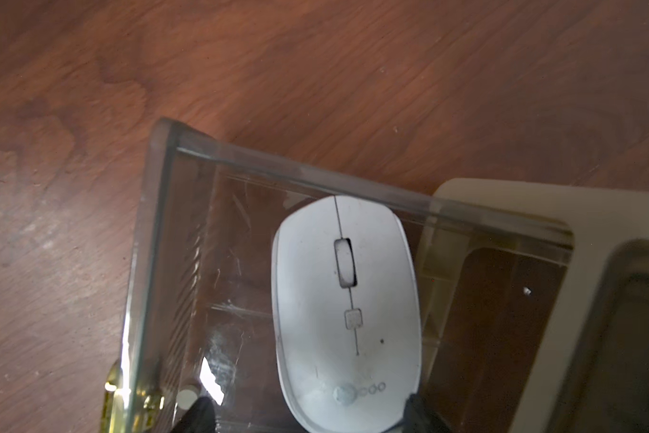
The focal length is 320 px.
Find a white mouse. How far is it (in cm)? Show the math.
Position in the image: (348, 328)
Edges: (274, 324), (419, 312)
Size in the image = √((419 - 274)² + (324 - 312)²) = 145 px
True size ≈ 5.0 cm
Distance = focal length · true size / size in the image = 320 · 5.0 / 145 = 11.0 cm
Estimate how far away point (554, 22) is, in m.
0.156
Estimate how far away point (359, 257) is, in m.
0.107
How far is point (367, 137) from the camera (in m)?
0.149
